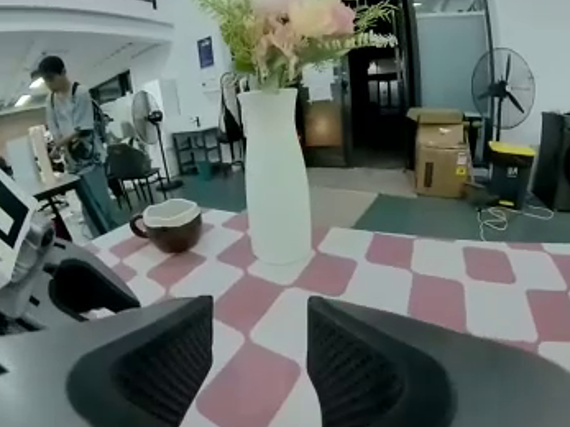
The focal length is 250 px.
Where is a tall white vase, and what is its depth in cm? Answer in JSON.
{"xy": [278, 183], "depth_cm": 31.1}
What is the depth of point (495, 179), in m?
1.679
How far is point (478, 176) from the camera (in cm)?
213.0
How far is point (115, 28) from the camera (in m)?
2.908
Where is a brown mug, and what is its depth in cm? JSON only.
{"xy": [171, 224], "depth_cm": 36.9}
